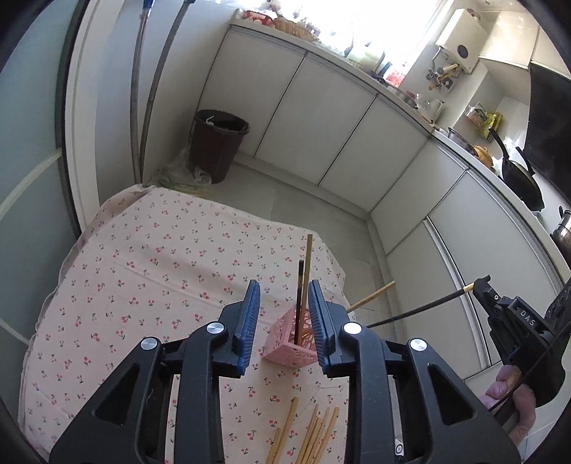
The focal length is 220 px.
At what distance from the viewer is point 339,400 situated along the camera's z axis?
12.50 inches

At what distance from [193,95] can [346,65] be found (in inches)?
28.54

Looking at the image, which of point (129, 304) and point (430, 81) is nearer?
point (129, 304)

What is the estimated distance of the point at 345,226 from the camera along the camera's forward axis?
4.181 ft

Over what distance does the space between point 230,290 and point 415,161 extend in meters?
1.184

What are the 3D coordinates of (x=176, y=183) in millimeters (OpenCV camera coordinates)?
(-463, -209, 841)

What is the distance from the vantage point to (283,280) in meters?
0.458

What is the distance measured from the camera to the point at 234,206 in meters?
0.965

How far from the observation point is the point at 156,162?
780mm

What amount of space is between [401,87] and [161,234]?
1.746m

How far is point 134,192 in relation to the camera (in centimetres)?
45.0

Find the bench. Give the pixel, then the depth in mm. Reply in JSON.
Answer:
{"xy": [149, 271], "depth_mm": 338}

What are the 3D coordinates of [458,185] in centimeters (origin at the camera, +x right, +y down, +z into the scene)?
(75.7, -21.0, 72.7)

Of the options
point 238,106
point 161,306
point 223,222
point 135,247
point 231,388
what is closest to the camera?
point 231,388

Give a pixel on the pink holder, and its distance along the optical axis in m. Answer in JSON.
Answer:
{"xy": [291, 344], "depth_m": 0.268}

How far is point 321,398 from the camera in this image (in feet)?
1.016

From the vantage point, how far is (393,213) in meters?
1.136

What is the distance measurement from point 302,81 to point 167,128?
0.646 meters
